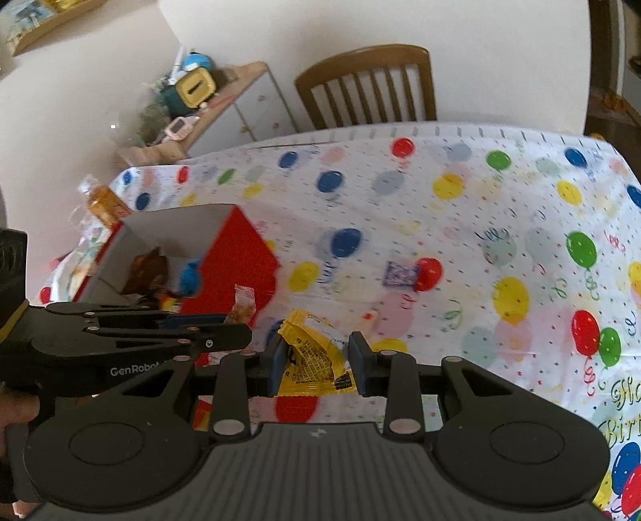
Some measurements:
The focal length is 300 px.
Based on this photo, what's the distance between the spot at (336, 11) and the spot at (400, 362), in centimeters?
They're about 111.0 cm apart.
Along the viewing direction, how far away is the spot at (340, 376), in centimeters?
That's 13.9 cm.
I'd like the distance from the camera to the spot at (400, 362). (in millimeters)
I'd say 88 mm.
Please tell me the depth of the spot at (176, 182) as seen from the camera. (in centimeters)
62.8 cm.
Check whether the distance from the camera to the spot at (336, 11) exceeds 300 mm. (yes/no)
Yes.
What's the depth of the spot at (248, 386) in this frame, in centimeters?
Around 8.6 cm.
